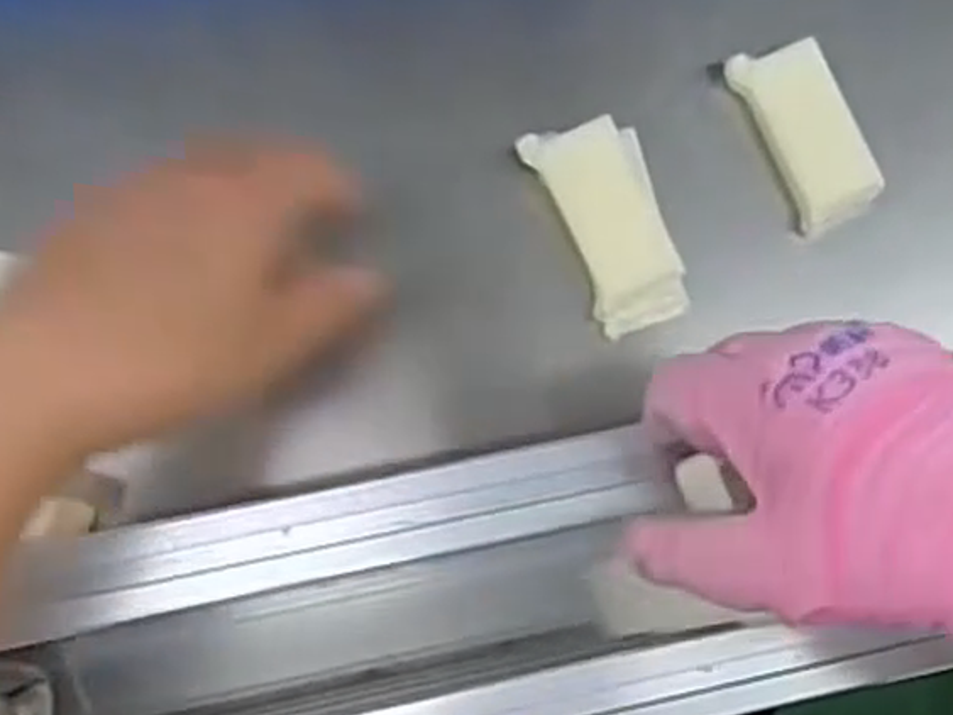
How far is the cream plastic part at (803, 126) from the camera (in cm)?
53.6
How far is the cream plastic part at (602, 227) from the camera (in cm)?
51.9
